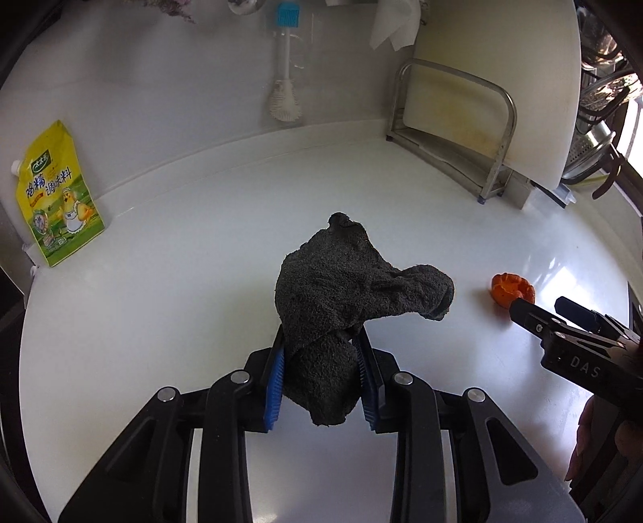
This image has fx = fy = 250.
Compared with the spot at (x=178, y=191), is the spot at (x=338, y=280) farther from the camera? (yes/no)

No.

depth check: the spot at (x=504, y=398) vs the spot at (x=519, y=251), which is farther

spot at (x=519, y=251)

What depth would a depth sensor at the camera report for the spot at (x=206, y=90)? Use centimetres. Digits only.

22.0

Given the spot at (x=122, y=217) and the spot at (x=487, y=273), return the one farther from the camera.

spot at (x=122, y=217)

